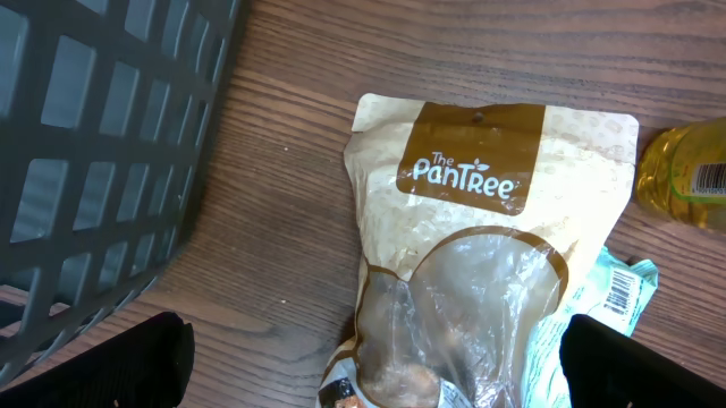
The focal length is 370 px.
Which sideways direction is away from the teal packet at pixel column 614, row 295 for the gripper, left or right?
left

Is the teal packet at pixel column 614, row 295 down or up from the tan snack bag at pixel column 492, row 185, going by the image?
down

Which lateral direction should the end effector move to line up with the tan snack bag at pixel column 492, row 185?
right

Is 0.048 metres forward too far, in the sense that the gripper's fingertips would go past the teal packet at pixel column 614, row 295?
no

